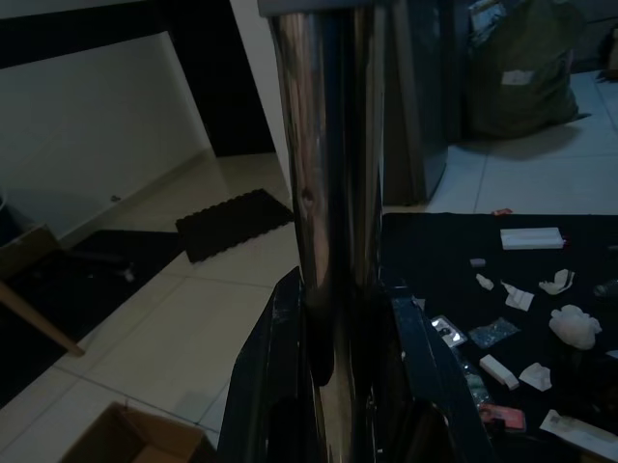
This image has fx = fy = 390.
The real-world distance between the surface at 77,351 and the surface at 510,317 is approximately 1409mm.
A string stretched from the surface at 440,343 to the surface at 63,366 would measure 1602mm.
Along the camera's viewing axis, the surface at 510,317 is 1034mm out.
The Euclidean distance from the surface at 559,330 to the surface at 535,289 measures 192mm.
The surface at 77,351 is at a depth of 1346mm.
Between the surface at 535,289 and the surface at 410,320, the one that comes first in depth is the surface at 410,320.
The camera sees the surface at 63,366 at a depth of 1329mm.
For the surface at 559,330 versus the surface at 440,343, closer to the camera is the surface at 440,343.
